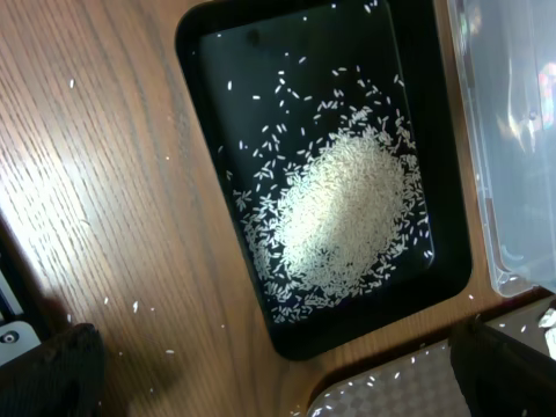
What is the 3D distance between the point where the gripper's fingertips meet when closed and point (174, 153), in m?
0.221

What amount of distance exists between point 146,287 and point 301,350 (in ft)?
0.471

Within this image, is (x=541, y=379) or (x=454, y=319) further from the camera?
(x=454, y=319)

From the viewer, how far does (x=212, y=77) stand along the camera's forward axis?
0.918 ft

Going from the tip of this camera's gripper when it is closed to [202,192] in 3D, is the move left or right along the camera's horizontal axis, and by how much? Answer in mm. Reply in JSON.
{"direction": "left", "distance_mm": 58}

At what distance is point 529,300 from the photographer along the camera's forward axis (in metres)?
0.404

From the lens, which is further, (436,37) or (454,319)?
(454,319)

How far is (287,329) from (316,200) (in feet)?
0.393

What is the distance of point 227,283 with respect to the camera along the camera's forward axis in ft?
1.048

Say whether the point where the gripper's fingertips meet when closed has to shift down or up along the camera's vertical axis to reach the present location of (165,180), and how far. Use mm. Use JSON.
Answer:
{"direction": "up", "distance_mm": 56}

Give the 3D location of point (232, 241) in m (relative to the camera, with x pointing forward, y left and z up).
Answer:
(0.313, 0.038, -0.027)

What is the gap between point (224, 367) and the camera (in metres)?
0.335

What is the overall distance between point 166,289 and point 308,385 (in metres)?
0.168

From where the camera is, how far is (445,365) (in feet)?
1.292

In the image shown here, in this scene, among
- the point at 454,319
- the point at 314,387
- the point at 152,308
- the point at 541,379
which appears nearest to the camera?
the point at 541,379

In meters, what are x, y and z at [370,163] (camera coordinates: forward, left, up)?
(0.324, -0.079, 0.038)

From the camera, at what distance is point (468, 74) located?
326mm

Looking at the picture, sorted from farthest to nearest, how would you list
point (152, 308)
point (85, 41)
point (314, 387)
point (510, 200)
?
point (314, 387) → point (510, 200) → point (152, 308) → point (85, 41)

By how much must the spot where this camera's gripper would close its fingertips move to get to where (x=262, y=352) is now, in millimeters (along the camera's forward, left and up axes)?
(246, 12, -97)

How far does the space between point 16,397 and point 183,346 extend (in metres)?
0.274

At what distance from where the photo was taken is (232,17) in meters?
0.268

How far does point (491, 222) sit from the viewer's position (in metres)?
0.365

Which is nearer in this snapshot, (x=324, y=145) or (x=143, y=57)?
(x=143, y=57)

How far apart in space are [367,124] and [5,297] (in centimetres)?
30.4

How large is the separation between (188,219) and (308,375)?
7.51 inches

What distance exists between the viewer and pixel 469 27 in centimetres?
31.3

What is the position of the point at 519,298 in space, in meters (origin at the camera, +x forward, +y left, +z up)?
(0.400, -0.258, -0.096)
